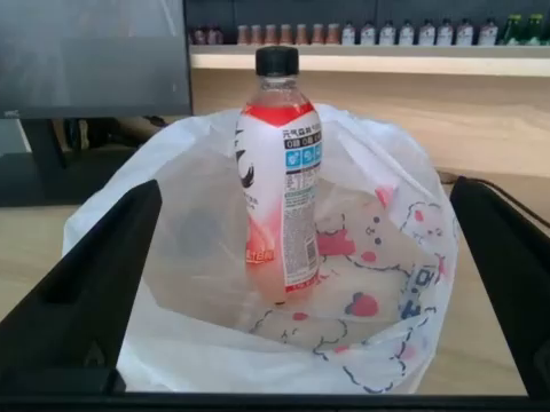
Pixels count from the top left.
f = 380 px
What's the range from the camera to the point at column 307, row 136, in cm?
Close to 23.3 cm.

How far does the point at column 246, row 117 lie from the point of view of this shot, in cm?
Its depth is about 23.6 cm.

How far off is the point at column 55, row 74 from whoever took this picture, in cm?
It's about 49.0 cm away.

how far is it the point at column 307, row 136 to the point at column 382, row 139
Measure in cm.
Straight line: 14.3 cm.

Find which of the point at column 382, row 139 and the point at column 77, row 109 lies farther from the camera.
The point at column 77, row 109 is further away.

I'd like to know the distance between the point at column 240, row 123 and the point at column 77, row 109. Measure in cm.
36.0 cm or so.

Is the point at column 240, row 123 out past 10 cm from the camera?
yep

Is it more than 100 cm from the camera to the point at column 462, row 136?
nope

